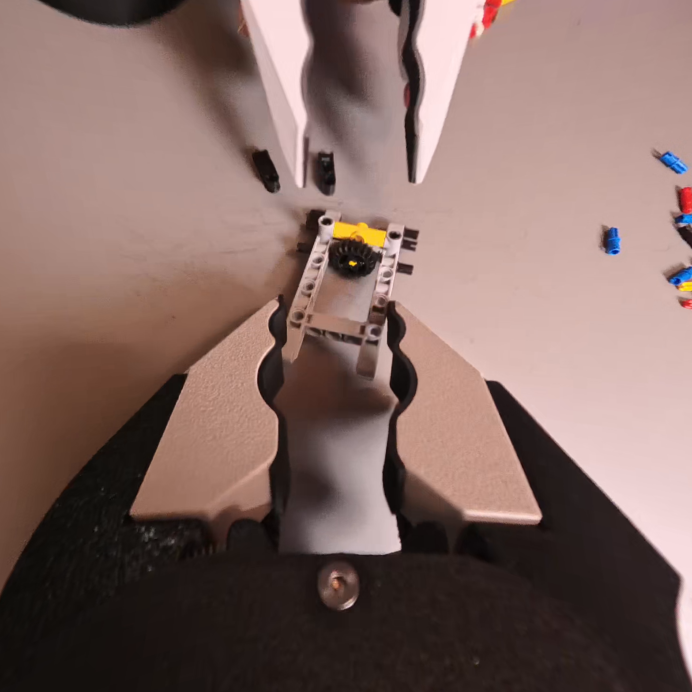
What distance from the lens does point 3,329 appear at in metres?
0.157

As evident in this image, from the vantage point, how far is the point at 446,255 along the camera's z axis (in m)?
0.187

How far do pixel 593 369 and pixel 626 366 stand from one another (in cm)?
1.8

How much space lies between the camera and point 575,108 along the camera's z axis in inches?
8.57

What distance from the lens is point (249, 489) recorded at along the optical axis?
67mm

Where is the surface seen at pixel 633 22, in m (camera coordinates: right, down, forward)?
(0.196, -0.221, 0.239)

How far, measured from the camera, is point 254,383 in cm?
9.0

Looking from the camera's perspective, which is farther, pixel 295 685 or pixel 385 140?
pixel 385 140

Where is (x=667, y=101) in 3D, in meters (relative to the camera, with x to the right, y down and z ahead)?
(0.205, -0.157, 0.225)

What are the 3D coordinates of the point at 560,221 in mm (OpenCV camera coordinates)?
(119, -70, 198)

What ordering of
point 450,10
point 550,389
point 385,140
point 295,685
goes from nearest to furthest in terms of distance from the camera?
1. point 295,685
2. point 450,10
3. point 550,389
4. point 385,140

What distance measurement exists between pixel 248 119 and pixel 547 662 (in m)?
0.236

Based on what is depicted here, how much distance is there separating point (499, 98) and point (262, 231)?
0.168m

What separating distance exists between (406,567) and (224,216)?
176 mm

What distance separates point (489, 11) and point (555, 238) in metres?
0.157

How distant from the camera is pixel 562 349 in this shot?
7.13 inches

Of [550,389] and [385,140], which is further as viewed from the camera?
[385,140]

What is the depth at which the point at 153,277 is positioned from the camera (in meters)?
0.169

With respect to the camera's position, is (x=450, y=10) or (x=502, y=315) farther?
(x=502, y=315)

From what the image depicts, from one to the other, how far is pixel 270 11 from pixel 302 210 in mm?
79

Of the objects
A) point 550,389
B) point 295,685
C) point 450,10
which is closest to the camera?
point 295,685

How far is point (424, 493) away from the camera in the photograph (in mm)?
70

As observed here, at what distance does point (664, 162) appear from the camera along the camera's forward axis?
212 millimetres
